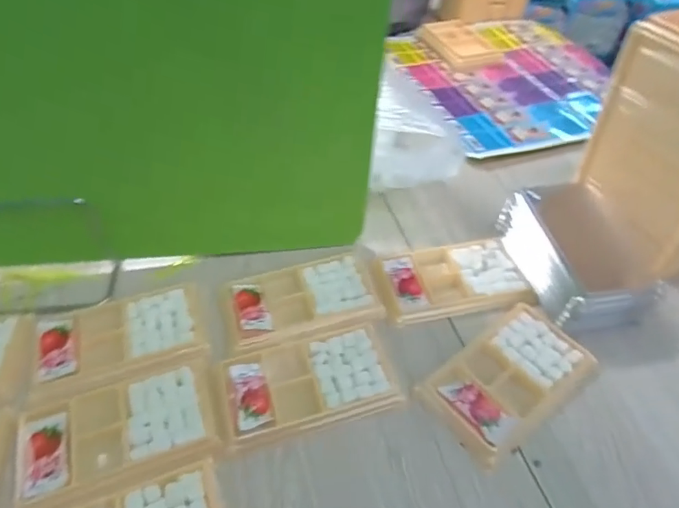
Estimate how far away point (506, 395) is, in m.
0.382
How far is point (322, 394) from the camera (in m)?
0.369
